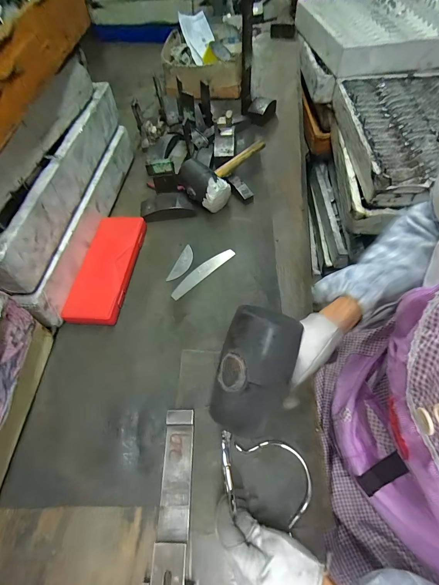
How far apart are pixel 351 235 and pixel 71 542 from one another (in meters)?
0.880

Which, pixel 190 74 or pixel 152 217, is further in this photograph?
pixel 190 74

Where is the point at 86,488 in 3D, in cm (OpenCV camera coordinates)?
(-18.4, 27.1, 41.0)

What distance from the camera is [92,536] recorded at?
1.254ft

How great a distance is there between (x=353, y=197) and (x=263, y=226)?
31.9 centimetres

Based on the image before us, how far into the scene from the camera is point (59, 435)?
0.447 meters

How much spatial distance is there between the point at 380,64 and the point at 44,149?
1112mm

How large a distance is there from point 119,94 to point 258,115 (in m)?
0.553

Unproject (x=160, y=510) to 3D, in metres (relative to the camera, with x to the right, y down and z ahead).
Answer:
(-0.076, 0.280, 0.382)

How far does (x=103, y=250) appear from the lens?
0.593 metres

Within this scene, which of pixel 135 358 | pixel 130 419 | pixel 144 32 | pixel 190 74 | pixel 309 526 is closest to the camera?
pixel 309 526

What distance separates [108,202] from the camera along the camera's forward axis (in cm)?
68.5

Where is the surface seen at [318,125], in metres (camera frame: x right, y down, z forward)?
(0.407, -0.685, 1.214)

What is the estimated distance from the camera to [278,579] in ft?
0.917

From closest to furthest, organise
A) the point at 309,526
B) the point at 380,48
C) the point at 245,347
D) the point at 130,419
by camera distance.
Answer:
the point at 245,347 < the point at 309,526 < the point at 130,419 < the point at 380,48

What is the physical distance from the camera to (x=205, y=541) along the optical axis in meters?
0.369

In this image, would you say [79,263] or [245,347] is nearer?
[245,347]

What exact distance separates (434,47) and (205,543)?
5.057ft

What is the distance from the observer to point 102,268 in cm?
57.7

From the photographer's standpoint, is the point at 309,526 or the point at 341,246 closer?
the point at 309,526

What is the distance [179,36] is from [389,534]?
147.0 cm

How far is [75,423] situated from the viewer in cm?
45.4

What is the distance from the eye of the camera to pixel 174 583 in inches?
13.17
